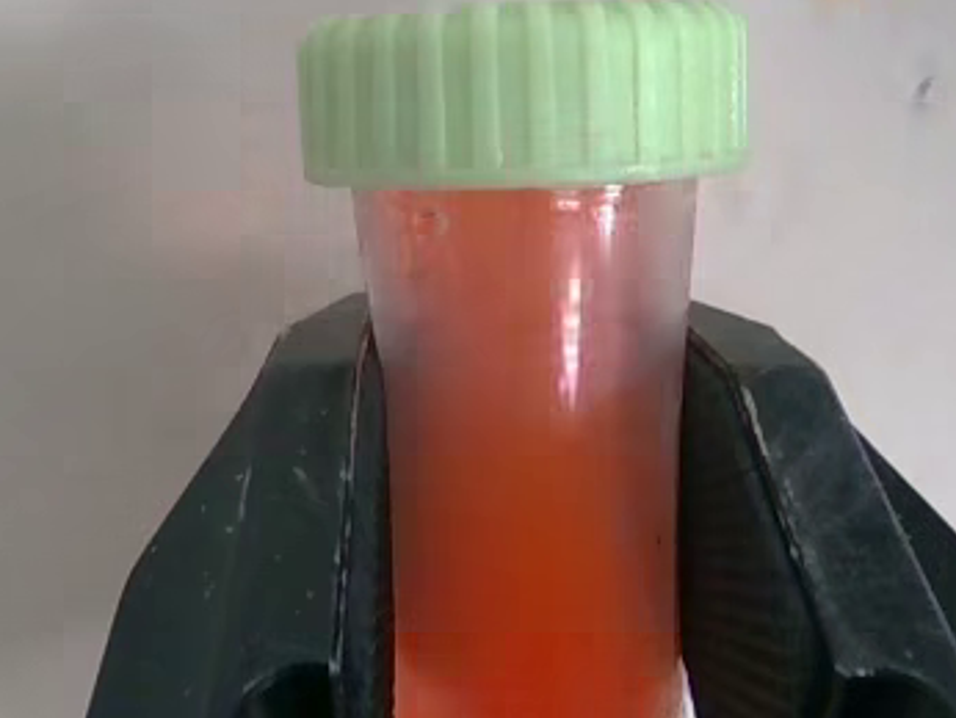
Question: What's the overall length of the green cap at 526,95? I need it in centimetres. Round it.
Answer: 3 cm

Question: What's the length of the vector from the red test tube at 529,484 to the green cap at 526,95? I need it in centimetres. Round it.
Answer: 3 cm

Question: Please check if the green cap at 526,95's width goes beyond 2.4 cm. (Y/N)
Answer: N

